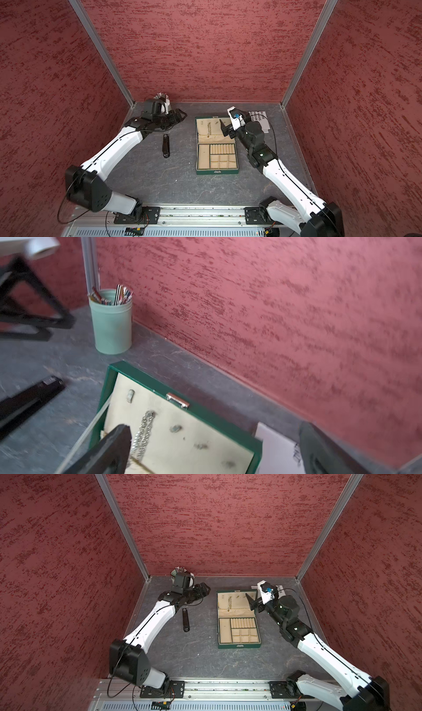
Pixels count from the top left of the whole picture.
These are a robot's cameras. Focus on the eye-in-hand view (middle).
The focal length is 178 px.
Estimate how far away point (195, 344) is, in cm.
65.7
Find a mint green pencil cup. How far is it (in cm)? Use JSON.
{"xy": [112, 326], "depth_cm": 50.4}
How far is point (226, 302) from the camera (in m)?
0.535
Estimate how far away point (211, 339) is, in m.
0.614
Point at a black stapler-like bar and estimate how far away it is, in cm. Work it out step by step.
Position in the image: (13, 413)
Endpoints: (5, 397), (21, 424)
Apparent size = √((21 - 5)² + (424 - 397)²) = 31 px
Real size ≈ 6.1 cm
Depth = focal length × real size / apparent size = 178 × 6.1 / 31 = 35.0 cm
